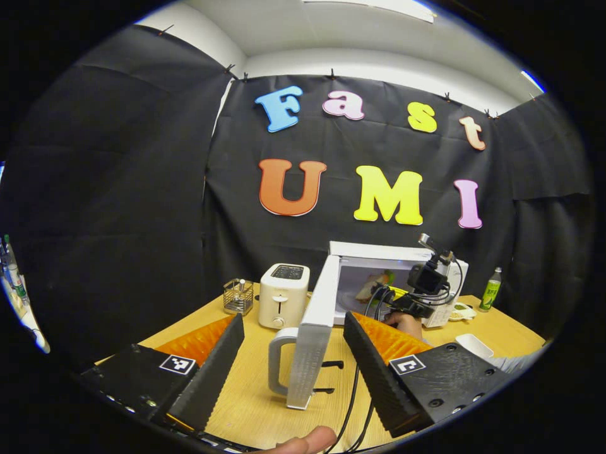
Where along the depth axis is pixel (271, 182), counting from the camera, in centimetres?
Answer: approximately 85.7 cm
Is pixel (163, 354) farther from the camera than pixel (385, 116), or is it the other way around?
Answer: pixel (385, 116)
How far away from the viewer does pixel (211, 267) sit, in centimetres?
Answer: approximately 85.2 cm
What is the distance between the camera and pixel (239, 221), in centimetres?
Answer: approximately 83.4 cm
